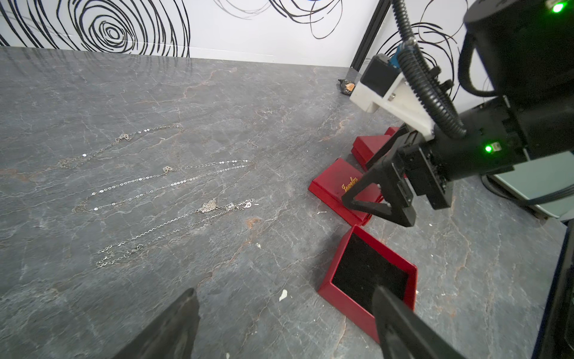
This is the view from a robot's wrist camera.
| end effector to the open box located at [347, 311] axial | 0.059 m |
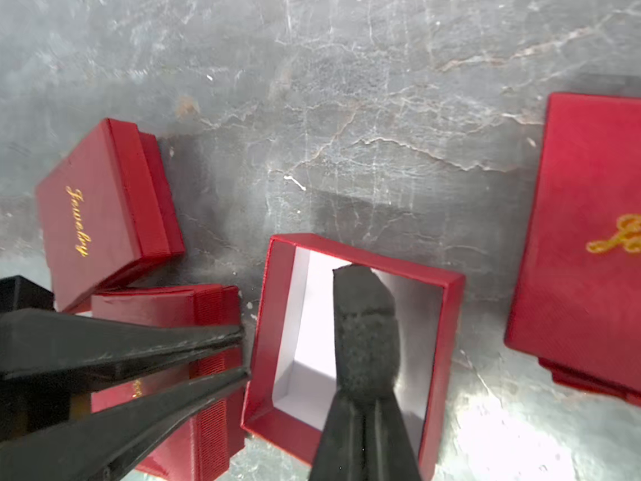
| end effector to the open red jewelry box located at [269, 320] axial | 0.066 m |
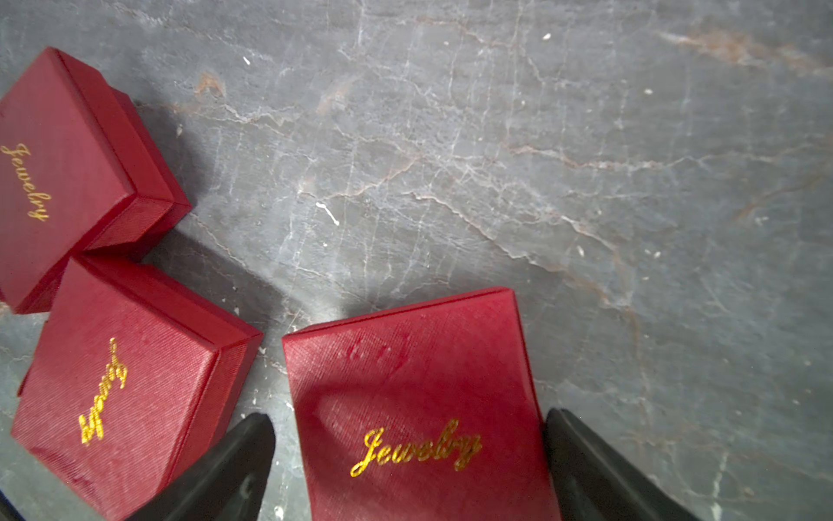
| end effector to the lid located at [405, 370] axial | 0.008 m |
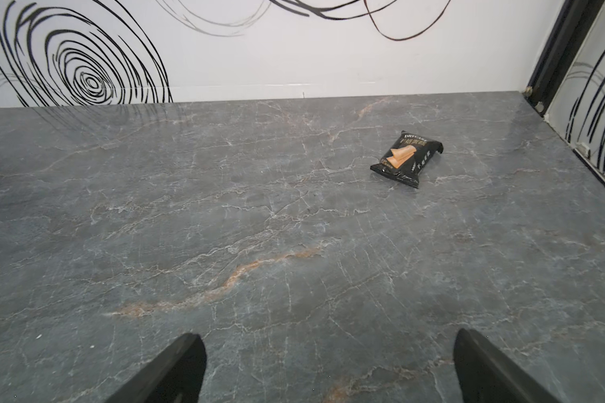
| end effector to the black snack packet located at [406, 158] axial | 0.204 m |
